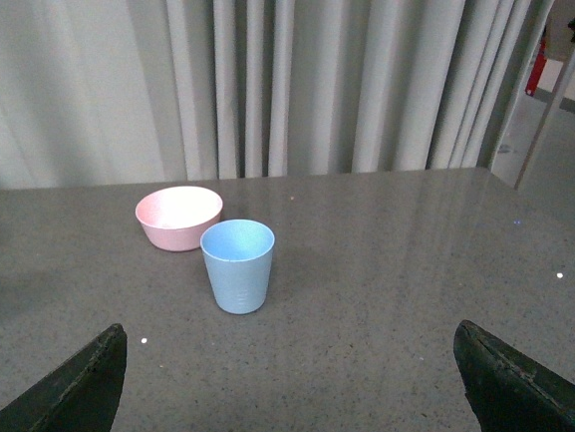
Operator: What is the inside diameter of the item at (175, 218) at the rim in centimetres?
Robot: ~10.8 centimeters.
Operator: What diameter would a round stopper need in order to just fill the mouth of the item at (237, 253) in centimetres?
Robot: ~7.2 centimeters.
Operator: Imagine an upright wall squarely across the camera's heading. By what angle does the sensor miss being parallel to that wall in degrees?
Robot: ~30 deg.
